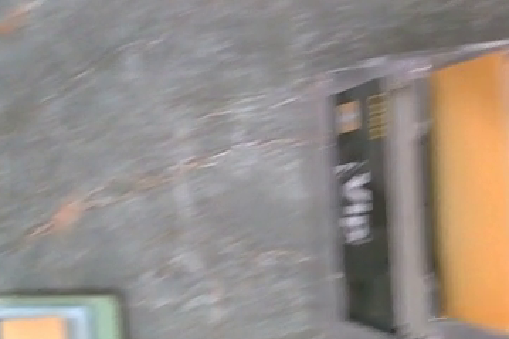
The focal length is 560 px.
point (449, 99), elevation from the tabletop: 5.2 cm
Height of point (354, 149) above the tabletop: 3.4 cm
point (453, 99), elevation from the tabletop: 5.2 cm
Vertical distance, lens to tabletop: 24.0 cm
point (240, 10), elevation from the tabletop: 0.0 cm
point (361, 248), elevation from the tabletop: 3.6 cm
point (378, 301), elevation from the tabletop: 4.5 cm
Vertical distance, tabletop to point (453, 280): 4.9 cm
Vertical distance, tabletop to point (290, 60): 0.0 cm
